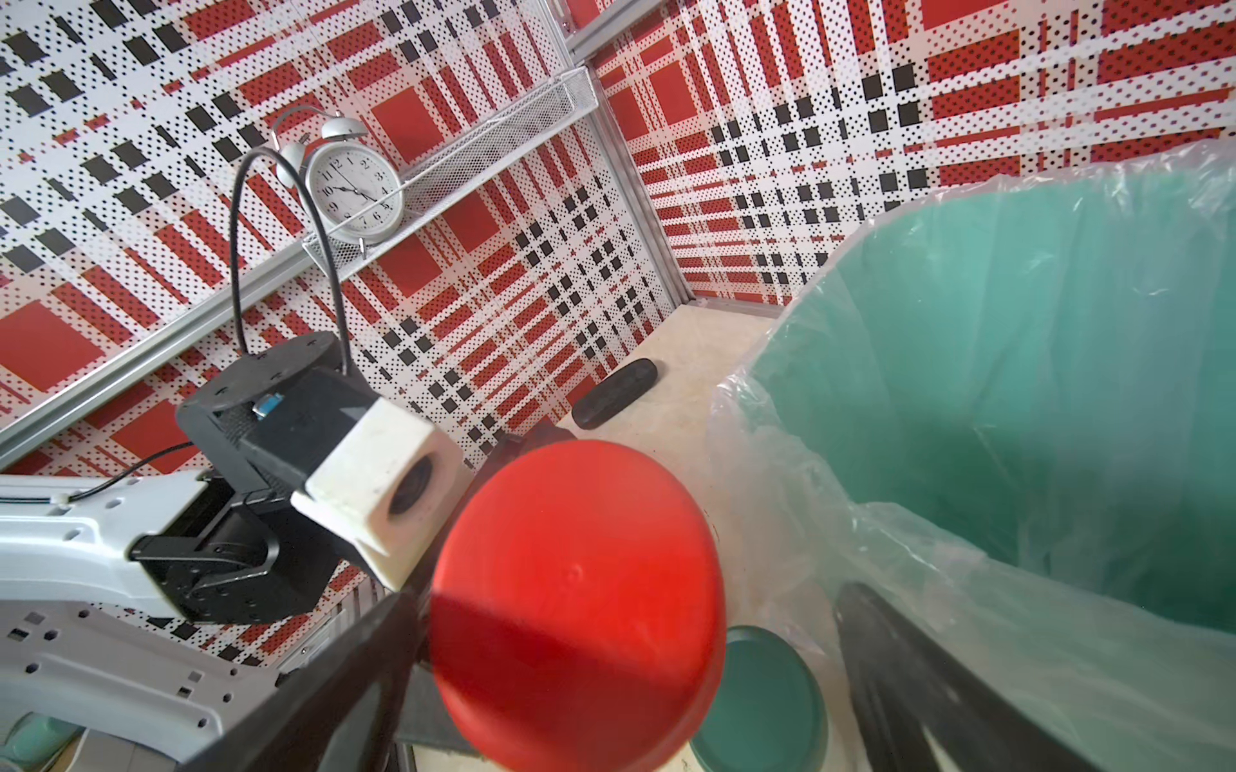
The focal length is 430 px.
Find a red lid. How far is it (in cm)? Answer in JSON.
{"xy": [577, 612], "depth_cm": 8.4}
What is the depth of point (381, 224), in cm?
55.7
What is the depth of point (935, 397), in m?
0.32
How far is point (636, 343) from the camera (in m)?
0.94
